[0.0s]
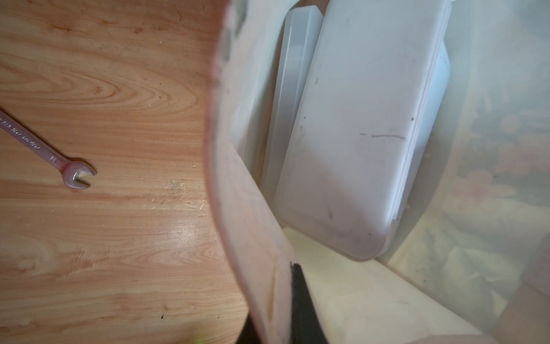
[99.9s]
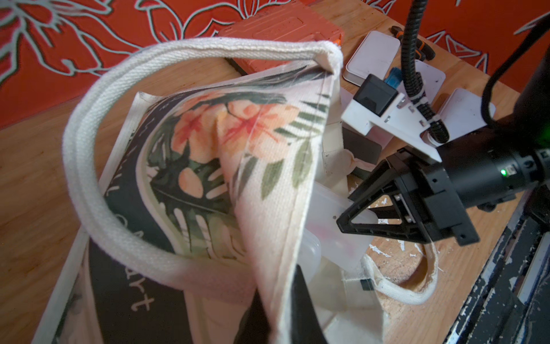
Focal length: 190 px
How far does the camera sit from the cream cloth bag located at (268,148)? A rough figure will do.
8 centimeters
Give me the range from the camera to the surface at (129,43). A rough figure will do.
43 centimeters
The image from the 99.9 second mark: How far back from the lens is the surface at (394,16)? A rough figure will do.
70 centimeters
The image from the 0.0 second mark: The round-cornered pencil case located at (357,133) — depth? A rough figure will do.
13 centimeters
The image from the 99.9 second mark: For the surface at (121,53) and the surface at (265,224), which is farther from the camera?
The surface at (121,53)
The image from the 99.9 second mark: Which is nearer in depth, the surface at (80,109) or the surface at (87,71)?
The surface at (80,109)
